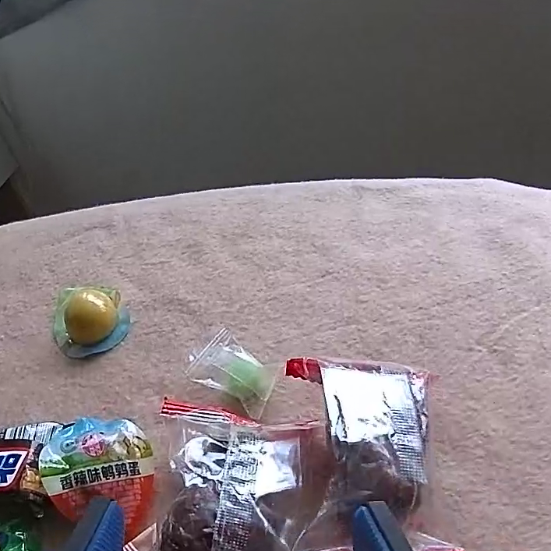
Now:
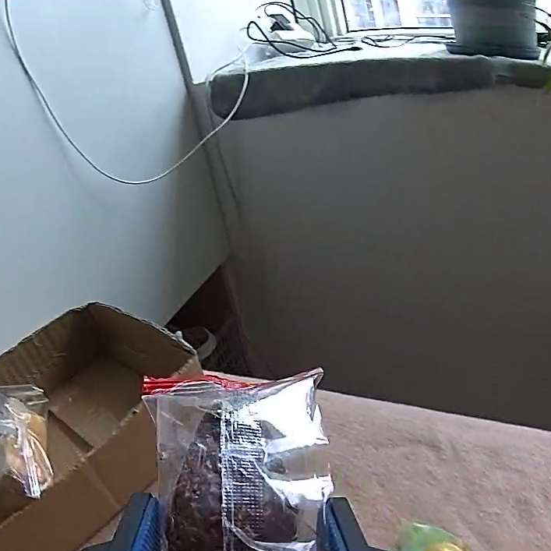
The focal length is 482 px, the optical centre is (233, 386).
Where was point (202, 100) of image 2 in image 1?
out of view
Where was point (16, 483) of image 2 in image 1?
out of view
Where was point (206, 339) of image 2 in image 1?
hidden
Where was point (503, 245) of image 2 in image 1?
[264, 88]
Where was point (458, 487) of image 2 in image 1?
[124, 251]
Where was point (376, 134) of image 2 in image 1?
[119, 16]
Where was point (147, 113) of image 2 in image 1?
out of view
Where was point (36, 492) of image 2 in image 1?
out of view
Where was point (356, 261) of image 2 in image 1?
[127, 140]
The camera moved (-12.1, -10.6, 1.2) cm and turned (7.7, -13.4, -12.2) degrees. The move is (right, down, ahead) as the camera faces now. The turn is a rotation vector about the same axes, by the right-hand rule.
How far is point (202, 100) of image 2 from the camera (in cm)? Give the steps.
Same point in image 1: out of view, so can't triangulate
Estimated depth ≈ 65.3 cm
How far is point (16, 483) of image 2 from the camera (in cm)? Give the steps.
Same point in image 1: out of view, so can't triangulate
Estimated depth ≈ 24.0 cm
